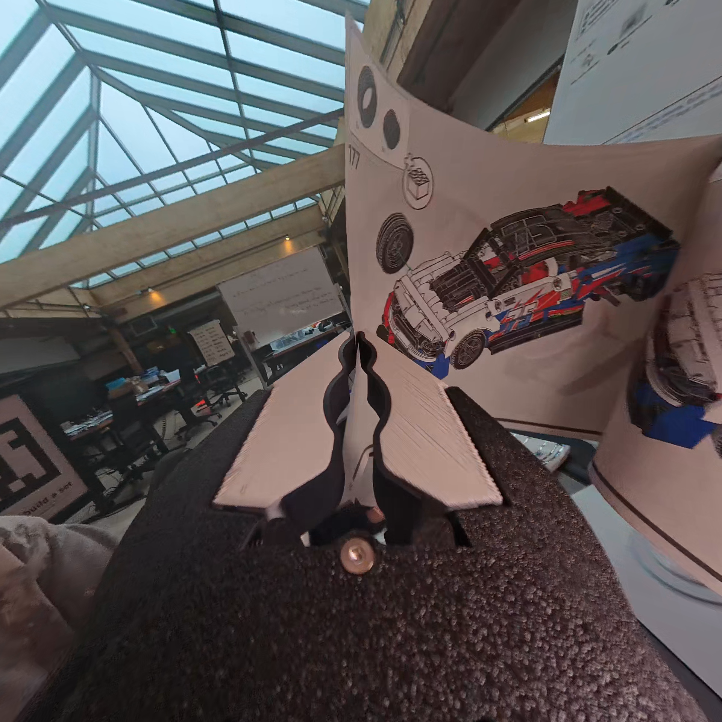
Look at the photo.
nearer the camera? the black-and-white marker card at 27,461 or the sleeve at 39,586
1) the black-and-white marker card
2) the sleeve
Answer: 2)
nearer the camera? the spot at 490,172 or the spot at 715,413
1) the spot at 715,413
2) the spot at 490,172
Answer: 1)
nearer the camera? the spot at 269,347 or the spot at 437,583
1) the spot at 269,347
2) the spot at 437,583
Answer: 2)
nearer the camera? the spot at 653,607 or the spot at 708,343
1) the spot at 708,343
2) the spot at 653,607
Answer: 1)
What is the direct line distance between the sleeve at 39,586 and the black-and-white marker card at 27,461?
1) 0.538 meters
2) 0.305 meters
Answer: 1)
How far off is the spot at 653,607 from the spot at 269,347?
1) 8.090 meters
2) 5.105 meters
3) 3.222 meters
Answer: 3)
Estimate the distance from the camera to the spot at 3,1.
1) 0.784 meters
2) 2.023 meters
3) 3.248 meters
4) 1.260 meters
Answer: 3)
